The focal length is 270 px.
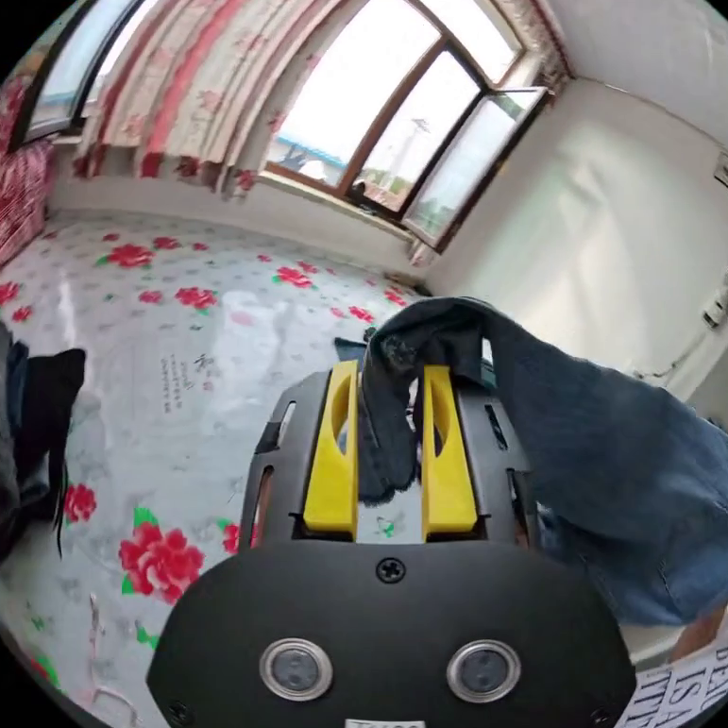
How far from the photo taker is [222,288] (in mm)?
1056

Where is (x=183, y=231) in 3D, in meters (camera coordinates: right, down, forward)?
(-1.055, -0.743, 1.234)

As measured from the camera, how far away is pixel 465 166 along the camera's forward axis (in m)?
1.709

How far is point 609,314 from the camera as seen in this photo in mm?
1410

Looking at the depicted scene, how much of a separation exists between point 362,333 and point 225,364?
714 millimetres

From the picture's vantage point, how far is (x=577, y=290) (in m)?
1.563

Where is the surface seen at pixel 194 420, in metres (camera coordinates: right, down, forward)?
(-0.431, 0.139, 0.592)

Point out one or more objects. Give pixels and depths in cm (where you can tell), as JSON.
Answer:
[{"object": "blue jeans", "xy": [620, 479]}, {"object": "flowered bed cover", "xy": [177, 357], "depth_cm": 69.7}]

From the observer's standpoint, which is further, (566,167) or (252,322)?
(566,167)

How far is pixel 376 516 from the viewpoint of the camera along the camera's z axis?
62.3 centimetres

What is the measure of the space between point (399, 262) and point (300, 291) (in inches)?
49.33

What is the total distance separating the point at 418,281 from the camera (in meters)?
2.537

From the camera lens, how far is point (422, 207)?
6.835ft

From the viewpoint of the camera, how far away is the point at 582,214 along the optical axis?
1404 mm

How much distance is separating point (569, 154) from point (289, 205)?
7.301ft

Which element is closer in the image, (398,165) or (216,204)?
(216,204)

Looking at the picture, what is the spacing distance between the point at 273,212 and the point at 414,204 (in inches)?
51.21

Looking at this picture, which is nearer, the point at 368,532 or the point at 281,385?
the point at 368,532
